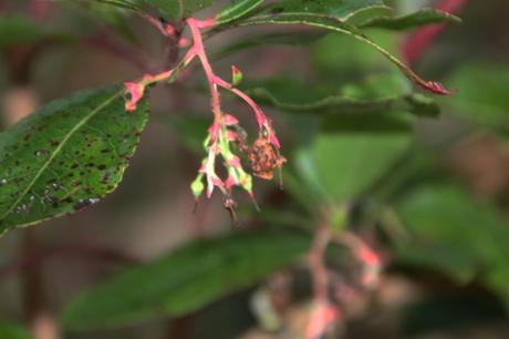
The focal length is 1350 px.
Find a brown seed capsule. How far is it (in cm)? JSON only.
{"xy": [265, 158], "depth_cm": 31.5}
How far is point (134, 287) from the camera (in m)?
0.449
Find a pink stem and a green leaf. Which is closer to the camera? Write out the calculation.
Pink stem: at (208, 73), depth ≈ 30.5 cm
Green leaf: at (187, 278), depth ≈ 44.5 cm
Compare the depths: 30.5 < 44.5
Answer: pink stem
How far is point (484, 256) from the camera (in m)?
0.486
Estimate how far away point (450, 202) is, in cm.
53.5
